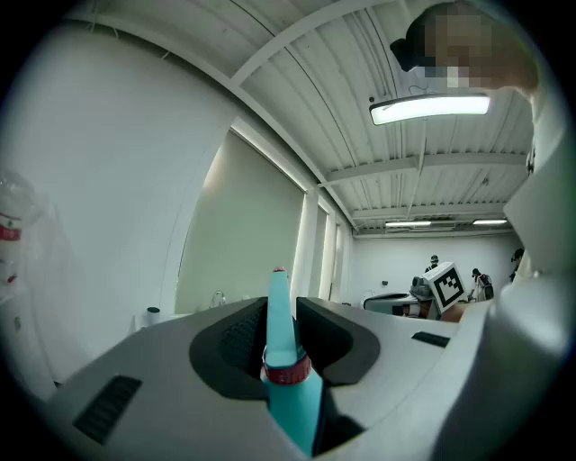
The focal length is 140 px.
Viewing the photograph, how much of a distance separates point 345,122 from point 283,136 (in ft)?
2.392

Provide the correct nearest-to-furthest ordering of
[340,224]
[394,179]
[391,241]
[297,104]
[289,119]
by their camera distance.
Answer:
[297,104] < [289,119] < [394,179] < [340,224] < [391,241]

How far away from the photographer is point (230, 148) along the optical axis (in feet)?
3.893

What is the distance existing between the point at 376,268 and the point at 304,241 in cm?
334.2

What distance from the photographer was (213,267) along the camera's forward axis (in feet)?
3.451

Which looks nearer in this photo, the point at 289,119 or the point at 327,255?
the point at 289,119

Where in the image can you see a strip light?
[428,108]

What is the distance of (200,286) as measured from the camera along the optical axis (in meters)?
0.943

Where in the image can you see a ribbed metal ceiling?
(296, 98)

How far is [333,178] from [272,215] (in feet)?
4.157

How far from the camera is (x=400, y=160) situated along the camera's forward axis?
4.819 feet

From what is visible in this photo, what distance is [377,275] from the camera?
3768mm

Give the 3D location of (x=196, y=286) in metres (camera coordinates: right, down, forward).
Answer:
(-0.730, 0.447, 0.921)

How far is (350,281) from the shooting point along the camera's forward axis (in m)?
4.049

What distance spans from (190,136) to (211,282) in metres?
1.175

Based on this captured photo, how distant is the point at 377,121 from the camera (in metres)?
0.863

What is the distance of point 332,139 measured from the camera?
1518mm

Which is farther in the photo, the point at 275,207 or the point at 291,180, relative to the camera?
the point at 291,180

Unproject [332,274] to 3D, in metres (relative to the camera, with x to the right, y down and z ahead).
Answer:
(0.957, 0.931, 2.767)
